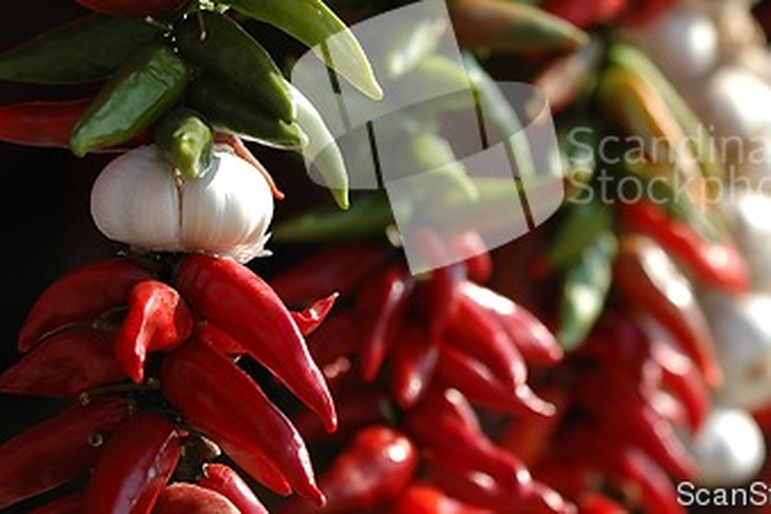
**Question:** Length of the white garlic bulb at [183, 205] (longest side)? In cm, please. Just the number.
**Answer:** 5

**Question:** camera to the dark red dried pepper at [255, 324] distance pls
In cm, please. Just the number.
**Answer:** 74

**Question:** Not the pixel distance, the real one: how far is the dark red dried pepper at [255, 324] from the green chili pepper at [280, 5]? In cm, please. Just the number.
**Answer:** 9

